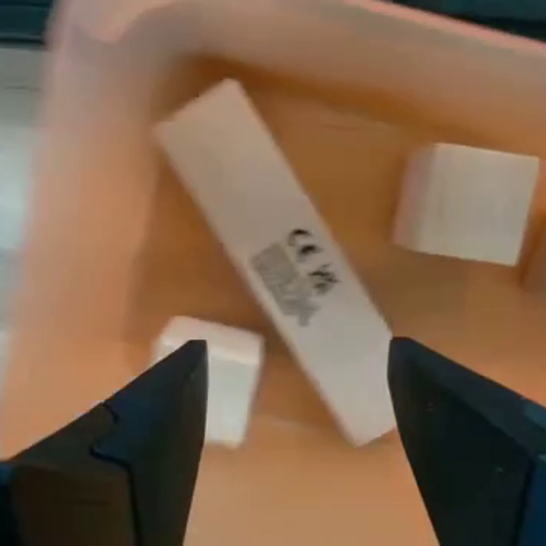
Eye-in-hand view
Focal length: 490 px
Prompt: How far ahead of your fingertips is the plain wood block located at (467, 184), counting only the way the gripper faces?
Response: Roughly 5 centimetres ahead of the tips.

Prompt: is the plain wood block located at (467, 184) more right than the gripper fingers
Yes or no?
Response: Yes.

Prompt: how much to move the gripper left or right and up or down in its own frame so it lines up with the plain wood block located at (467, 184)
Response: Shift 5 centimetres to the right and 3 centimetres up.

